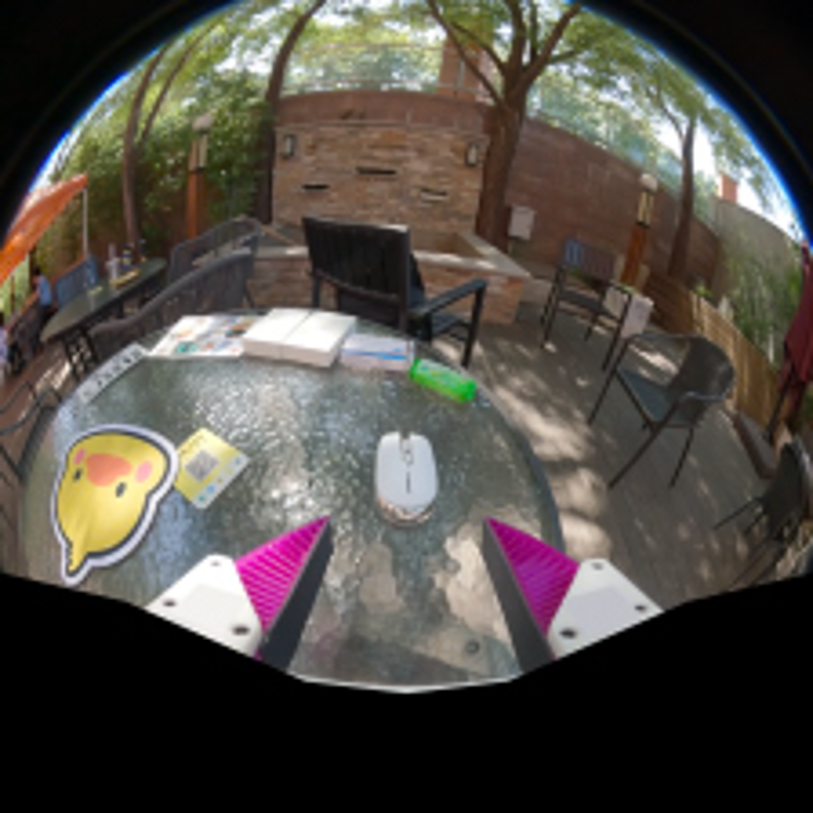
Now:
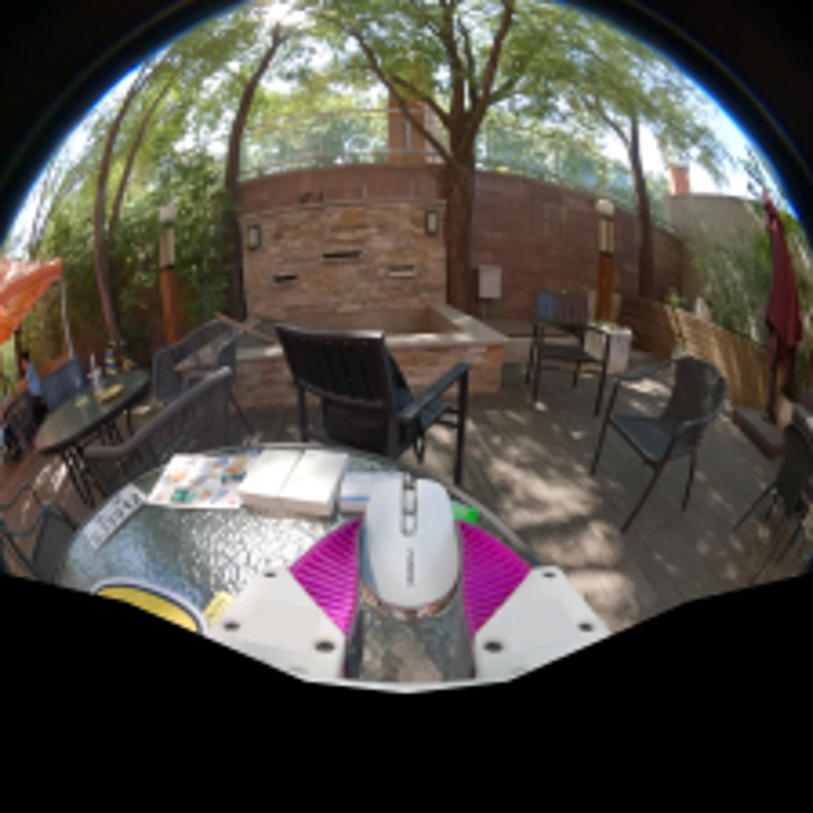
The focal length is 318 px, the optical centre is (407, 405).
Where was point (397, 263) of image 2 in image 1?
[431, 186]
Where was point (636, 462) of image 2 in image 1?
[634, 424]
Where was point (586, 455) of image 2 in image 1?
[586, 404]
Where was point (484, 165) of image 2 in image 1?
[535, 115]
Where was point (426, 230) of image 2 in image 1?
[465, 161]
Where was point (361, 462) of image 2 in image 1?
[368, 328]
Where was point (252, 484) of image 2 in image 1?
[257, 333]
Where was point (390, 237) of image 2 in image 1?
[427, 162]
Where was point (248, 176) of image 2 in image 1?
[290, 92]
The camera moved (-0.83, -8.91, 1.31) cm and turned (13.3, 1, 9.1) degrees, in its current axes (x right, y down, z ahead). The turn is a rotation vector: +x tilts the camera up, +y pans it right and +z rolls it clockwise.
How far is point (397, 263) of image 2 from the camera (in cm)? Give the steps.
Match in image 1: (431, 186)
Lens distortion: too large to triangulate
Depth by eye ≈ 371.6 cm
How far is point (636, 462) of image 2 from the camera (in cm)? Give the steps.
Match in image 1: (634, 424)
Lens distortion: too large to triangulate
Depth by eye ≈ 160.8 cm
